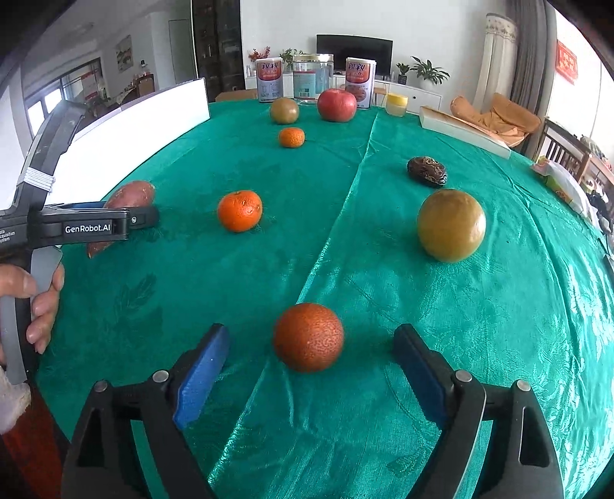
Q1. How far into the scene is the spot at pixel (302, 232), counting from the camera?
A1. Looks like 16.8 cm.

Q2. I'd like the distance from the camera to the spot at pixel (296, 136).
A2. I'd estimate 25.6 cm.

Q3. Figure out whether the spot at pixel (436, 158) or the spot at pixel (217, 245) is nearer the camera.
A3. Closer: the spot at pixel (217, 245)

